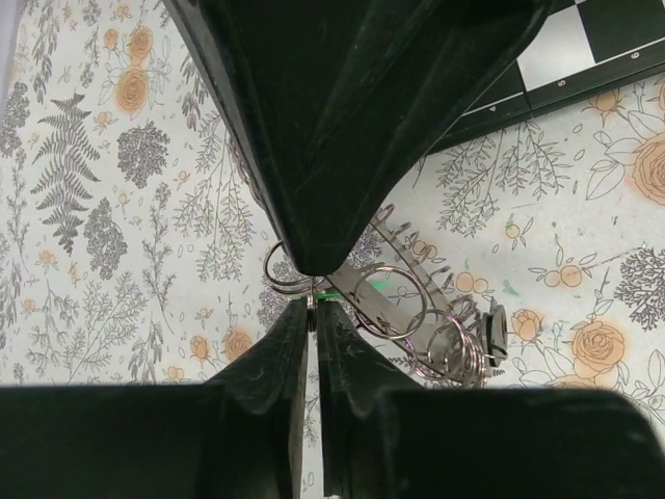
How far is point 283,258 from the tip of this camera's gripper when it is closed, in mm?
195

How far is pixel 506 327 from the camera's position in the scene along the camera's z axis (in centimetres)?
27.7

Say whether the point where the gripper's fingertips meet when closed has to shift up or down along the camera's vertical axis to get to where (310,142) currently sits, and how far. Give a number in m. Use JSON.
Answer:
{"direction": "up", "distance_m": 0.042}

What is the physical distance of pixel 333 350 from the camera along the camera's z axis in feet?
0.313

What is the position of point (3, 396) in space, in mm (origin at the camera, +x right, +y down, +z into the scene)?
(-25, 11, 32)

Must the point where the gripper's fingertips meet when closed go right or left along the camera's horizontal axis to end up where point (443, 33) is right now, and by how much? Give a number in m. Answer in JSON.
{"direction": "right", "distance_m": 0.027}

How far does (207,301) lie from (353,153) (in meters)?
0.298

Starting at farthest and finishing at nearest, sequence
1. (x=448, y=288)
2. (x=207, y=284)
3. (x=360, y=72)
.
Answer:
(x=207, y=284)
(x=448, y=288)
(x=360, y=72)

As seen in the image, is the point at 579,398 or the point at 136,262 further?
the point at 136,262

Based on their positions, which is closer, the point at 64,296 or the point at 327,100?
the point at 327,100

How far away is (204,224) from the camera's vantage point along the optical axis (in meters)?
0.369

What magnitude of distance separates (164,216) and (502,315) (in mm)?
282

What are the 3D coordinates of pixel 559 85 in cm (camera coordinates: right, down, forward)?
(12.7, -9.1, 25.0)

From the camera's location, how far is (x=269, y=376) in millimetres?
81

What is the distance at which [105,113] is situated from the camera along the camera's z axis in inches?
16.31

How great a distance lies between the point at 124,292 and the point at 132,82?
0.191m

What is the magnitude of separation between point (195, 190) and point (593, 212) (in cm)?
29.0

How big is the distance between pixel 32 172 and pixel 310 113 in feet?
1.584

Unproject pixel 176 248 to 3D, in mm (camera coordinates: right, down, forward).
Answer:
(-134, 0, 380)

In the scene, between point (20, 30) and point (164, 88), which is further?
point (20, 30)

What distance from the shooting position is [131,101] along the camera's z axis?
0.401 meters

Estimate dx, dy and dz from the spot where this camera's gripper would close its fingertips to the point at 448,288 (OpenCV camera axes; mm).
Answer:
(81, 5, 144)

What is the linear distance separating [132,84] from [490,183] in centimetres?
32.4

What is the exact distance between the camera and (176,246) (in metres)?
0.381

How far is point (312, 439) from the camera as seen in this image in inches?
3.24

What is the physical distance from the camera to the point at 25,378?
0.461 metres

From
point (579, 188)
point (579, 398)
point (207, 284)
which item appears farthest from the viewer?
point (207, 284)
